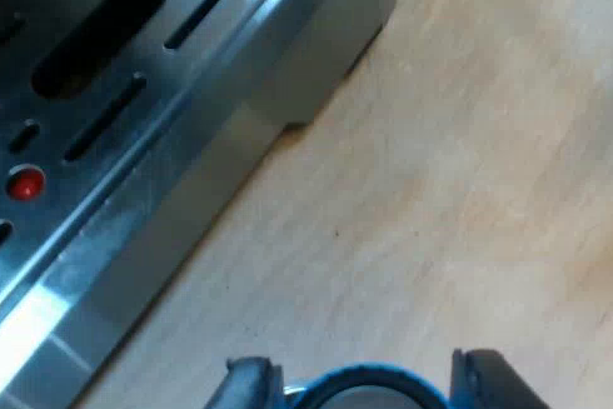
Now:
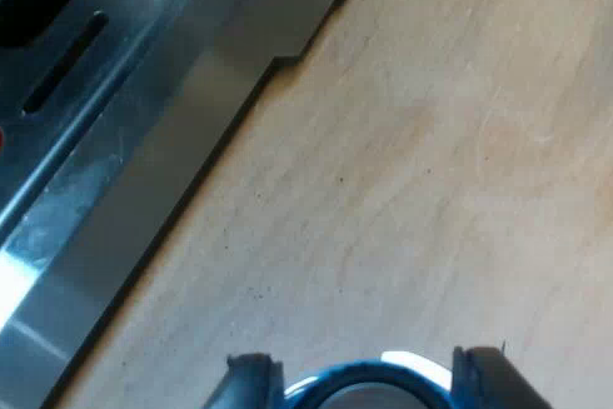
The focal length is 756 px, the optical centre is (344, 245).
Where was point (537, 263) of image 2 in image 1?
[506, 327]
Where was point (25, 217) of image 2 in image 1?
[61, 255]
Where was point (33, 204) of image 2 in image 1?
[68, 245]
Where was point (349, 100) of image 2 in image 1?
[349, 162]
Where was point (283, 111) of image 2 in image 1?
[289, 167]
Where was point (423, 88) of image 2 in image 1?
[417, 157]
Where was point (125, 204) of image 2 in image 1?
[144, 246]
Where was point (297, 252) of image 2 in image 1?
[292, 297]
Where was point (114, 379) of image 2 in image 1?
[116, 402]
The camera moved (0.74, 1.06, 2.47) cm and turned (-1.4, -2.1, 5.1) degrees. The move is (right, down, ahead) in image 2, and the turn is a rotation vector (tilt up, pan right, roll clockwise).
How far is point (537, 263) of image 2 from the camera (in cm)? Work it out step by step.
Match in image 1: (506, 327)
Lens distortion: small
Without the rotation = (506, 327) rotated by (1.4, 2.1, -5.1) degrees = (541, 293)
Disparity in y = 293 - 263 = 30 px
Pixels from centre = 293 - 245 = 48 px
Depth = (focal length · move down - pixels from centre · move ahead) / disparity = (756 · 1.06 - 48 · 2.47) / 30 = (801.36 - 118.56) / 30 = 682.8 / 30 = 22.8 cm
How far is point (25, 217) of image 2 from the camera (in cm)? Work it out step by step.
Match in image 1: (61, 255)
Lens distortion: small
Without the rotation = (61, 255) rotated by (1.4, 2.1, -5.1) degrees = (93, 260)
Disparity in x = 93 - 25 = 68 px
Pixels from centre = 93 - 344 = -251 px
Depth = (focal length · move right - pixels from centre · move ahead) / disparity = (756 · 0.74 - (-251) · 2.47) / 68 = (559.44 - (-619.97)) / 68 = 1179.41 / 68 = 17.3 cm
